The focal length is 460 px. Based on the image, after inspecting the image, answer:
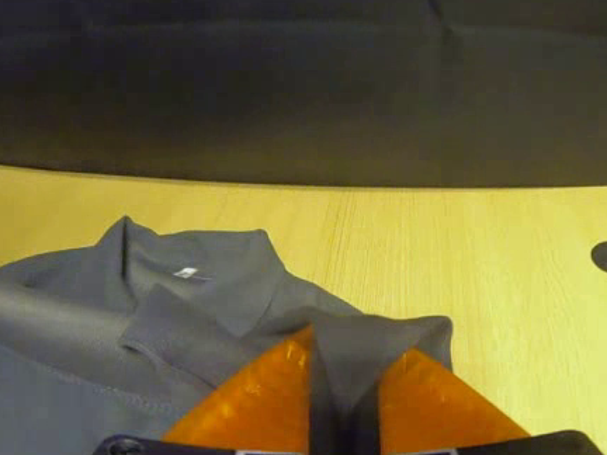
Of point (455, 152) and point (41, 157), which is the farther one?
point (41, 157)

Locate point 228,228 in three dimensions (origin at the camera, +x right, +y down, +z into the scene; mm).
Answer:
(-82, 3, 488)

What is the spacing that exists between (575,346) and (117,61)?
50.7 cm

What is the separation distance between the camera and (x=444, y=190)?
1.596 ft

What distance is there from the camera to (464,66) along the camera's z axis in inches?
13.65

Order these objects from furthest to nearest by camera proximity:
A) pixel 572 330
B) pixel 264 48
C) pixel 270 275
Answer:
1. pixel 270 275
2. pixel 264 48
3. pixel 572 330

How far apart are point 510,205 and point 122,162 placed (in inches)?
18.49

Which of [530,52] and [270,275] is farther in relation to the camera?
[270,275]

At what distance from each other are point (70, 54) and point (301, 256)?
0.338 m

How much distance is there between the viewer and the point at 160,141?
0.493 metres

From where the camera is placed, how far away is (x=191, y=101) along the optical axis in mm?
432

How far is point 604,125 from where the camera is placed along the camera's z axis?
370mm

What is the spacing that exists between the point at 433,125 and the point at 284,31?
0.576 ft

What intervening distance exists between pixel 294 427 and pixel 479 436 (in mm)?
40

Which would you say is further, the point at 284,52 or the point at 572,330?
the point at 284,52

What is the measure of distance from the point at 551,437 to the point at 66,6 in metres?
0.484

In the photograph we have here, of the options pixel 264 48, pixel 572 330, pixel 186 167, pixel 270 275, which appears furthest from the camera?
pixel 186 167

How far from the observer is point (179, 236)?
0.465 meters

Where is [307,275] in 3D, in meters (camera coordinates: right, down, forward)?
(0.003, 0.052, 0.417)

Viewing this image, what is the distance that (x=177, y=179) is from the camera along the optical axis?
556mm

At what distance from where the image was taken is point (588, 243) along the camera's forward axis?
38.2cm

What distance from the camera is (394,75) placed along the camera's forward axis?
0.369 meters

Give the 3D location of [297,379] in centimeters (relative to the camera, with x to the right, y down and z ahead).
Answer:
(-0.2, 4.8, 11.7)
